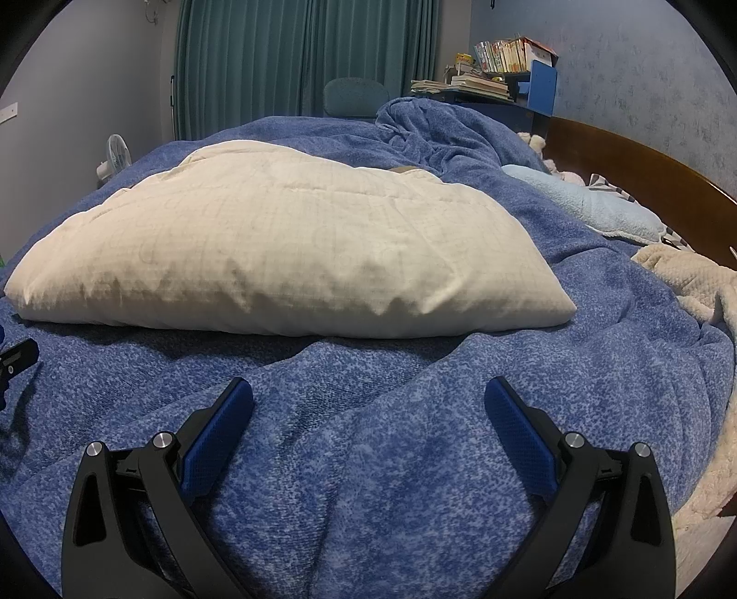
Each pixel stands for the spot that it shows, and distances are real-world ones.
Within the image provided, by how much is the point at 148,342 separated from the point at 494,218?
28.2 cm

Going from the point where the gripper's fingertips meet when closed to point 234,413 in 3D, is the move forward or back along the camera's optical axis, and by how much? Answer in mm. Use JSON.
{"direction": "back", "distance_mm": 35}

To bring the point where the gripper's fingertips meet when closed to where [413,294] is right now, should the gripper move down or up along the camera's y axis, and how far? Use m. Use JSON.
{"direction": "up", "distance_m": 0.041}

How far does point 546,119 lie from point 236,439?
1.674 meters

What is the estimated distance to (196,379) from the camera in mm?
139

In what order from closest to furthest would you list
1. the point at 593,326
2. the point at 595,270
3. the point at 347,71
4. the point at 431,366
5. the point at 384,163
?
the point at 431,366
the point at 593,326
the point at 595,270
the point at 384,163
the point at 347,71

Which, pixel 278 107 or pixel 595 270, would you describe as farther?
pixel 278 107

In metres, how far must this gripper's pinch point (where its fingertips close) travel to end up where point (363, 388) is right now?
0.010

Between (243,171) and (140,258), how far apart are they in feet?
0.460

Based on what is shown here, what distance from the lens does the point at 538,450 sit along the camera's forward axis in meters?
0.067

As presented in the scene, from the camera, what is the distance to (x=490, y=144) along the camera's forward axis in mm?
718

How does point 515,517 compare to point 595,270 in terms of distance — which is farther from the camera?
point 595,270

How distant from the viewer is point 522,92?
3.329ft

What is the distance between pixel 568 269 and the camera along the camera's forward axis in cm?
25.5

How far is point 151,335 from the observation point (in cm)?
15.7

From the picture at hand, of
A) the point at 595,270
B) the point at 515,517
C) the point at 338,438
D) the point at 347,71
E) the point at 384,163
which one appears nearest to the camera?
the point at 515,517

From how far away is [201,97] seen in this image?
5.478 ft

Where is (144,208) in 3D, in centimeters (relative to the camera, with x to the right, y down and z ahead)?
(-17.5, -7.4, 16.1)

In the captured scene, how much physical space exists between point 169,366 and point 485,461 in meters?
0.182

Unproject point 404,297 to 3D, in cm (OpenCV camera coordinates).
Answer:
(2.0, -0.3, 15.4)

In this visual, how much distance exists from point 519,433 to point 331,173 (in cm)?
24.0

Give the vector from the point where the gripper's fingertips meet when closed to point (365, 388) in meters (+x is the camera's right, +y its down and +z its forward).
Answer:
(-0.002, 0.006, 0.008)

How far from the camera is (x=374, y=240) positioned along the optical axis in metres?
0.168

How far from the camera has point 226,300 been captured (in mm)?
144

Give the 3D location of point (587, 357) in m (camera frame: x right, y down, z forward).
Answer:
(0.124, 0.031, 0.123)

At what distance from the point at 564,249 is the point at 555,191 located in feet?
1.197

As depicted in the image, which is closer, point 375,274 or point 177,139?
point 375,274
